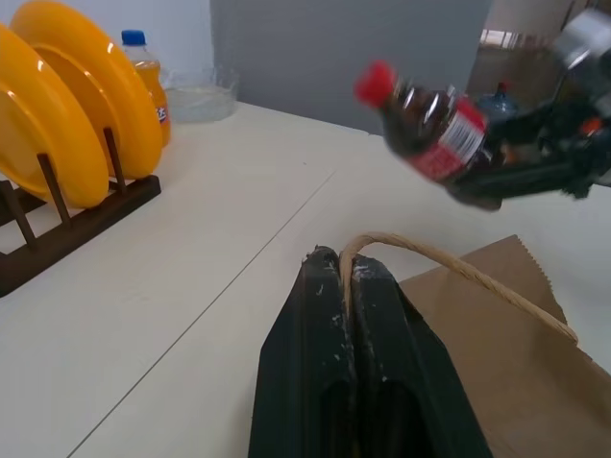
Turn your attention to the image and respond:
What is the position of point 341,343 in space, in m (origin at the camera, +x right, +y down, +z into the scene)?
(0.006, 0.019, 0.061)

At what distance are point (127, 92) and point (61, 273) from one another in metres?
0.184

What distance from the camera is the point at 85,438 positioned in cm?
24.2

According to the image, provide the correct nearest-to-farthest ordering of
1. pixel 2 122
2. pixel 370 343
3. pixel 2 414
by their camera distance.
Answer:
1. pixel 370 343
2. pixel 2 414
3. pixel 2 122

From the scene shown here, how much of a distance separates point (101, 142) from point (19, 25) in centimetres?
12.8

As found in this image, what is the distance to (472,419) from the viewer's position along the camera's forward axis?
2.19 inches

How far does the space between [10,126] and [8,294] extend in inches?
5.96

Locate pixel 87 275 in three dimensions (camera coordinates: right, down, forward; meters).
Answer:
(-0.208, 0.044, 0.363)

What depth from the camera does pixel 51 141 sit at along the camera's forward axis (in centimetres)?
32.5

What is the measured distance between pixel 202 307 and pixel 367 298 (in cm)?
28.9

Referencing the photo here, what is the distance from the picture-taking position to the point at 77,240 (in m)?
0.389

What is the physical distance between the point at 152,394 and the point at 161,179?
0.326 metres

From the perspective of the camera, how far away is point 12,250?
0.381 metres

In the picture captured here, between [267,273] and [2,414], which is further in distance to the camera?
[267,273]

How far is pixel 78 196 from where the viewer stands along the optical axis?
0.378 m

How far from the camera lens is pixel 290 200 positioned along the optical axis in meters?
0.492

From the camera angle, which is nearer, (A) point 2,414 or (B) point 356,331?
(B) point 356,331

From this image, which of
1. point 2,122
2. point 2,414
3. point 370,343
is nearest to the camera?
point 370,343

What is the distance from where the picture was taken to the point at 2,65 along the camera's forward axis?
0.297 m

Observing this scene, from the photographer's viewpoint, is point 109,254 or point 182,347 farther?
point 109,254

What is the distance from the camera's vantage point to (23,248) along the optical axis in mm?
360

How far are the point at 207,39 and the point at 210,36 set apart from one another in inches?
0.64

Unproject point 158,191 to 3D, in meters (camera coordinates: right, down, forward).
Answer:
(-0.187, -0.048, 0.484)
